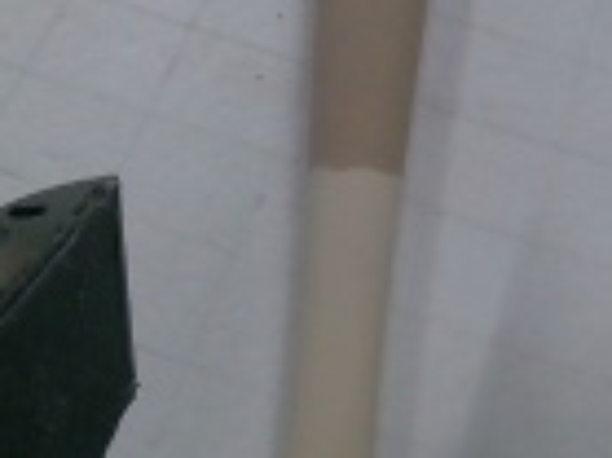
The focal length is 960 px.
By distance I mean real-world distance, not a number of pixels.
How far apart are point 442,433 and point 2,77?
99mm

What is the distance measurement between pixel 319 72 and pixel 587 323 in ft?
0.214

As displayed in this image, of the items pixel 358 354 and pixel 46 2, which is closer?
pixel 358 354

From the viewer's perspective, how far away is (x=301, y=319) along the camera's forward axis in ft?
0.514

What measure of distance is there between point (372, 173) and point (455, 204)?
0.016 metres

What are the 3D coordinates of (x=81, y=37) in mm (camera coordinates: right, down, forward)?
(-41, -35, 177)

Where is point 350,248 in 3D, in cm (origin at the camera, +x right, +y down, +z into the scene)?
(0.8, 0.3, 16.2)

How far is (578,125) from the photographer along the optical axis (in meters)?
0.173

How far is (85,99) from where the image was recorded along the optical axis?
0.172 metres

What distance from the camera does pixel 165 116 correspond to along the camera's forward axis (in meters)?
0.171

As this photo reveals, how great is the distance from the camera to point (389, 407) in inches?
5.96

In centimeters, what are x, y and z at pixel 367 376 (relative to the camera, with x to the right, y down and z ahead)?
(1.0, 2.3, 15.3)

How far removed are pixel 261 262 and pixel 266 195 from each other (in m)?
0.012

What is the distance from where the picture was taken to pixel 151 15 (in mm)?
180

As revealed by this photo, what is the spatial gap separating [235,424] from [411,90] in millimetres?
68

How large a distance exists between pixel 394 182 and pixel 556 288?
0.033 meters

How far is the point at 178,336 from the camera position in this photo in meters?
0.155

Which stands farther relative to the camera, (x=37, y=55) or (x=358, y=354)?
(x=37, y=55)

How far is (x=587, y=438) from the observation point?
150mm

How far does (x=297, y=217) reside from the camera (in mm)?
164
